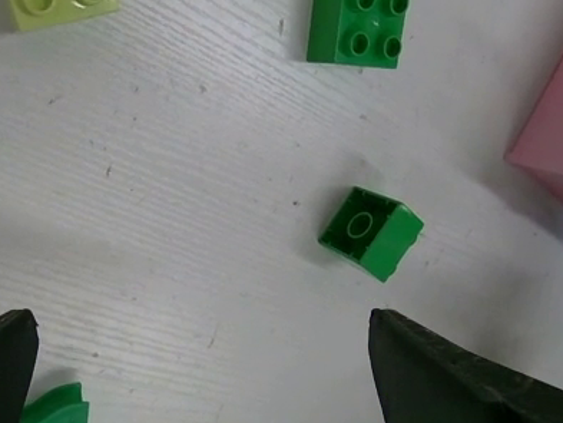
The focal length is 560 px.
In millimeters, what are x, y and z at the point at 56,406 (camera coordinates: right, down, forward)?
(-88, 76, 205)

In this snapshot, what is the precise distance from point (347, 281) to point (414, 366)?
0.536 ft

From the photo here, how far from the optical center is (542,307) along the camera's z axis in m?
0.37

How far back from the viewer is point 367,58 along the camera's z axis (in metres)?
0.23

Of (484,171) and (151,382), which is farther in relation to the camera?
(484,171)

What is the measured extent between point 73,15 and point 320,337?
185 millimetres

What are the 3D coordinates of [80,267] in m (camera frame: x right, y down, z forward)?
(-0.077, 0.021, 0.208)

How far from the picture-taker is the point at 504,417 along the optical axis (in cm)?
8.0

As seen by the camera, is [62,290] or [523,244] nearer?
[62,290]

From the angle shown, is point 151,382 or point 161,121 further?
point 151,382

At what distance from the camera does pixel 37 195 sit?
0.635ft

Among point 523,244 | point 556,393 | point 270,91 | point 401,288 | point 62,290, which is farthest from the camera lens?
point 523,244

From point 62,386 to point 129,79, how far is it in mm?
124

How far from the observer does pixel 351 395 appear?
0.994 feet

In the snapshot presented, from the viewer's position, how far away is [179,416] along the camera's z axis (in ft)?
0.82

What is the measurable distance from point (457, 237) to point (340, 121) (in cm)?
10.5

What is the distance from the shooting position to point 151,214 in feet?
0.71

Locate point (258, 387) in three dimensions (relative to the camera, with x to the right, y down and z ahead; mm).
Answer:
(-11, 86, 269)

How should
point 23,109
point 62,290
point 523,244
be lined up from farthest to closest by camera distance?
point 523,244 → point 62,290 → point 23,109

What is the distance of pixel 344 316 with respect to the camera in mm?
285

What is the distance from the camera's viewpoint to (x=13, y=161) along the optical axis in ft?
0.61

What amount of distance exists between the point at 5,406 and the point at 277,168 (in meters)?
0.15

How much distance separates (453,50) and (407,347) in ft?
0.63
